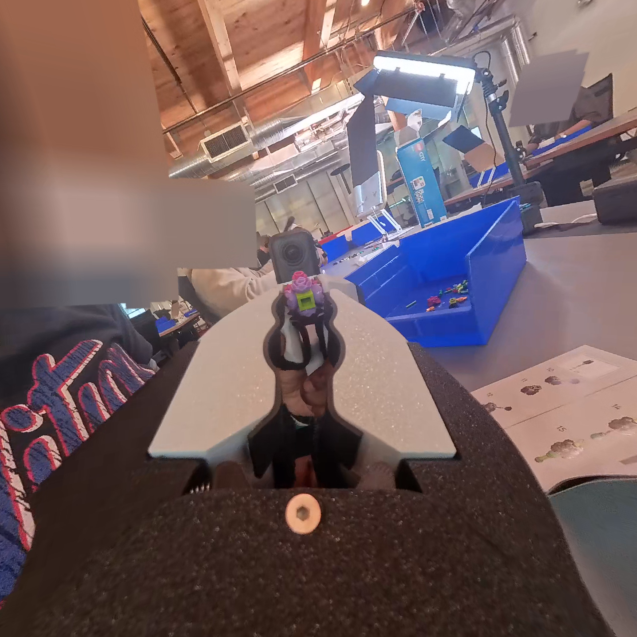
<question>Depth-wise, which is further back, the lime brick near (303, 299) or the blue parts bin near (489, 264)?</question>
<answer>the blue parts bin</answer>
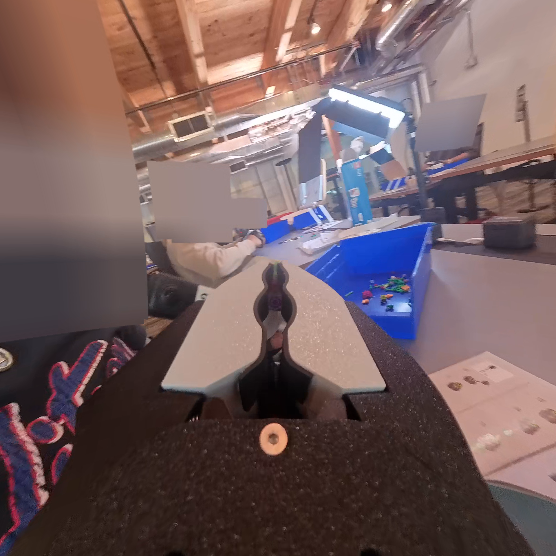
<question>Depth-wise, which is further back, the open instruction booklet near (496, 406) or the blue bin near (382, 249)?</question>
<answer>the blue bin</answer>
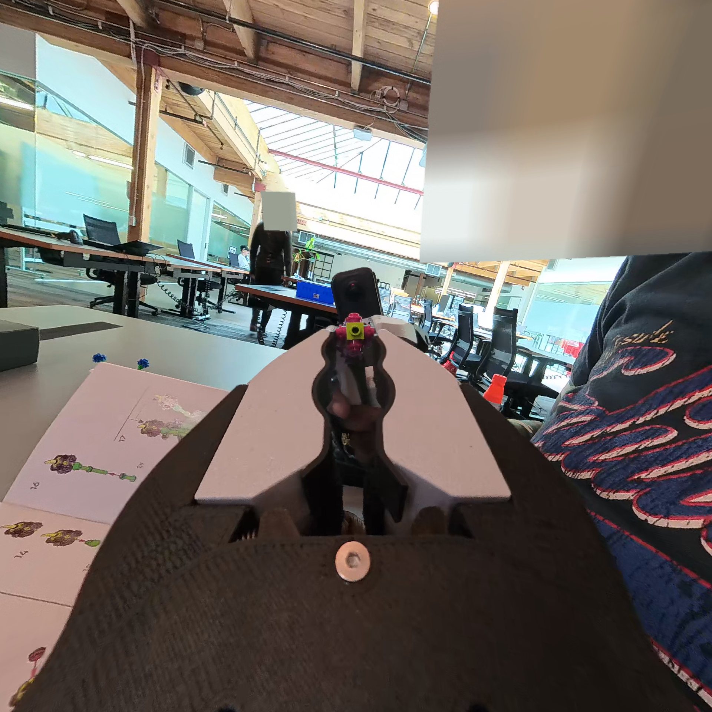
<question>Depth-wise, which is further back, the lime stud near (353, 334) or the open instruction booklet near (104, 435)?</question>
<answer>the open instruction booklet</answer>
